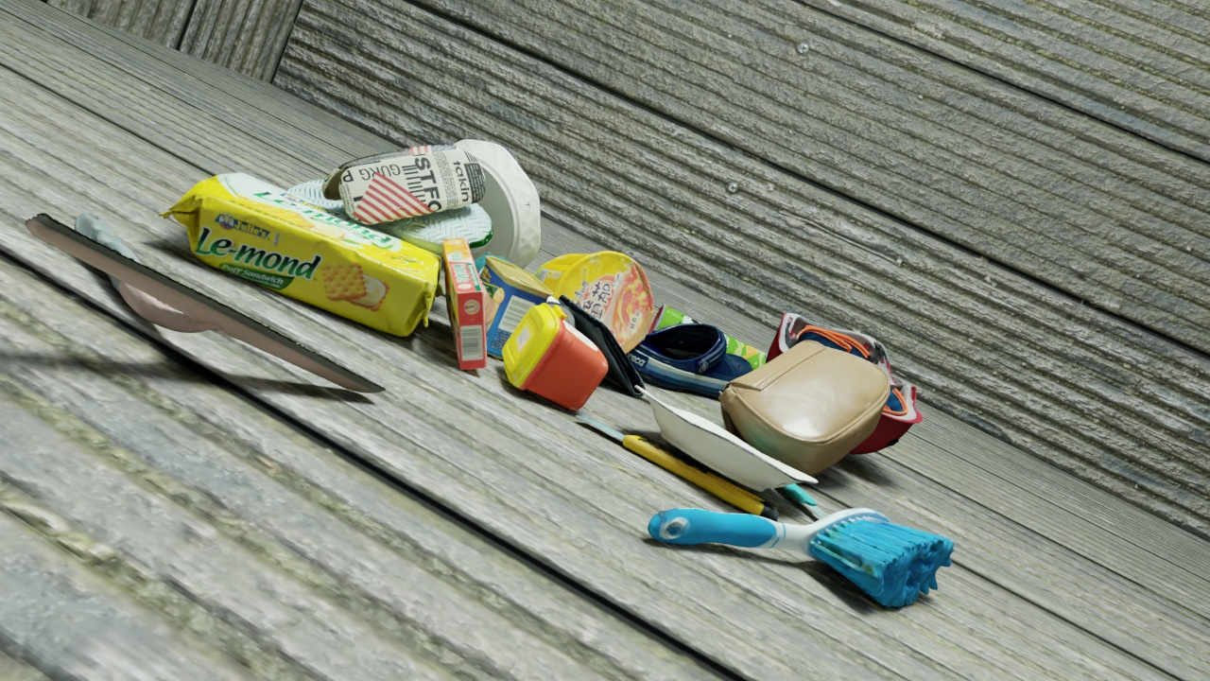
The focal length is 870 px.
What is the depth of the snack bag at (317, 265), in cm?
80.9
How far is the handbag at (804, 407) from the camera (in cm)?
102.9
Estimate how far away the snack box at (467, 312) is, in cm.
83.8
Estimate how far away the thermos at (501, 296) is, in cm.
105.1
